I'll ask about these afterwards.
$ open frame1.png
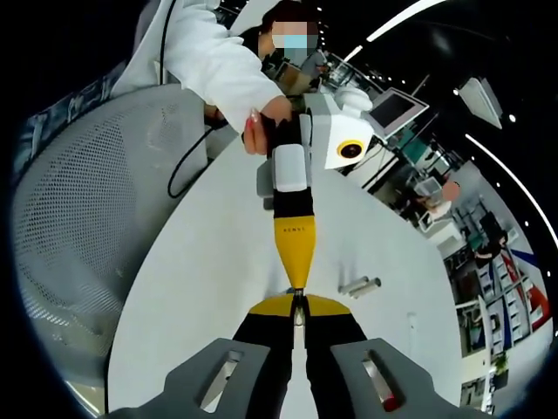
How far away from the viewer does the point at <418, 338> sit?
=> It's about 32.4 centimeters away.
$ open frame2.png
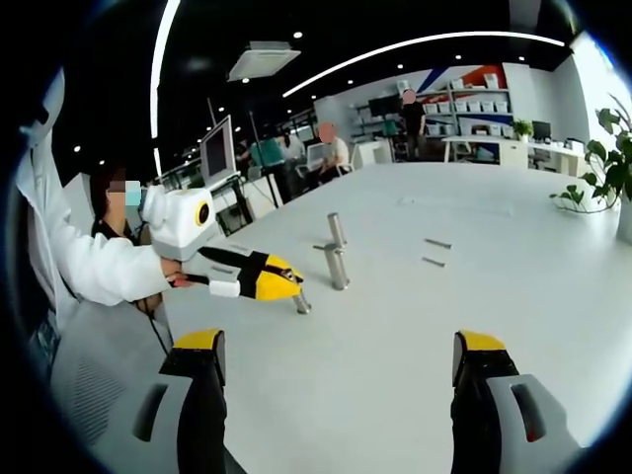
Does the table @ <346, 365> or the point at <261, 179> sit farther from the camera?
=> Farther: the point at <261, 179>
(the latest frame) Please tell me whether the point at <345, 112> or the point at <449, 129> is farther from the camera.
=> The point at <345, 112> is further.
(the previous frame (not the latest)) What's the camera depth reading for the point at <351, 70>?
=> Around 355.5 centimeters.
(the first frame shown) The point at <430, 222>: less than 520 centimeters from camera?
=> yes
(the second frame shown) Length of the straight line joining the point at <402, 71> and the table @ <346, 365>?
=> Estimated: 642.0 centimeters.
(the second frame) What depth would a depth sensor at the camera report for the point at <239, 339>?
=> Approximately 23.5 centimeters.
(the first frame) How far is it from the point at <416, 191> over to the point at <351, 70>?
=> Roughly 352.0 centimeters in a straight line.
